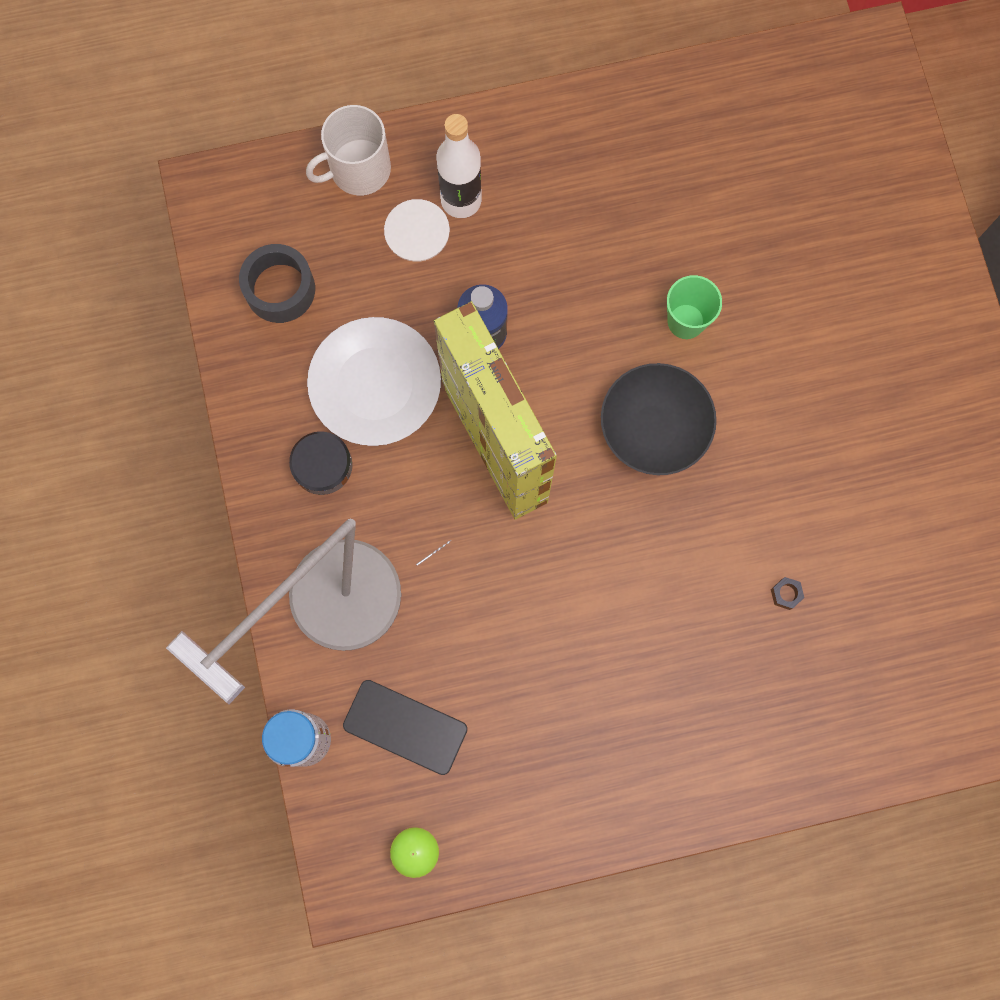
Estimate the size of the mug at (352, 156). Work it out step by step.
Actual size ~ 12.0 cm
Edge pixels: (342, 189), (368, 108)
Size in pixels = sqrt((368 - 342)**2 + (189 - 108)**2) = 85 px
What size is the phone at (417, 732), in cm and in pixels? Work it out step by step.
Actual size ~ 15.9 cm
Edge pixels: (352, 703), (458, 751)
Size in pixels = sqrt((458 - 352)**2 + (751 - 703)**2) = 116 px
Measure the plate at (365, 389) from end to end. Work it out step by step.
Actual size ~ 18.7 cm
Edge pixels: (328, 428), (420, 335)
Size in pixels = sqrt((420 - 328)**2 + (428 - 335)**2) = 131 px
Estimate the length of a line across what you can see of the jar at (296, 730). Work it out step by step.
Actual size ~ 6.9 cm
Edge pixels: (296, 710), (296, 766)
Size in pixels = 766 - 710 = 56 px
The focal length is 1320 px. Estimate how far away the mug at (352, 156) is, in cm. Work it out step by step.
Depth = focal length * actual size / size in pixels = 1320 * 12.0 / 85 = 186.4 cm
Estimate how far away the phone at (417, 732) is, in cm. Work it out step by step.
Depth = focal length * actual size / size in pixels = 1320 * 15.9 / 116 = 180.9 cm
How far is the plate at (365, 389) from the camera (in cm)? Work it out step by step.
Depth = focal length * actual size / size in pixels = 1320 * 18.7 / 131 = 188.4 cm
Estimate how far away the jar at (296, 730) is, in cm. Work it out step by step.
Depth = focal length * actual size / size in pixels = 1320 * 6.9 / 56 = 162.6 cm
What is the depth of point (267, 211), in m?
1.941
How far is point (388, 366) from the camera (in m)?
1.890
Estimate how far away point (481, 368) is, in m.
1.589
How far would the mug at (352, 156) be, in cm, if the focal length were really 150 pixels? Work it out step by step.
Depth = focal length * actual size / size in pixels = 150 * 12.0 / 85 = 21.2 cm
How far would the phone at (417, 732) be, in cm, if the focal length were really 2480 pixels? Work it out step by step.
Depth = focal length * actual size / size in pixels = 2480 * 15.9 / 116 = 339.9 cm
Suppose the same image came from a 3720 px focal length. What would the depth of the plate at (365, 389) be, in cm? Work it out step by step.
Depth = focal length * actual size / size in pixels = 3720 * 18.7 / 131 = 531.0 cm
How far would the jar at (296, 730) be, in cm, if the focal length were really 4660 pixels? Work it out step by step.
Depth = focal length * actual size / size in pixels = 4660 * 6.9 / 56 = 574.2 cm
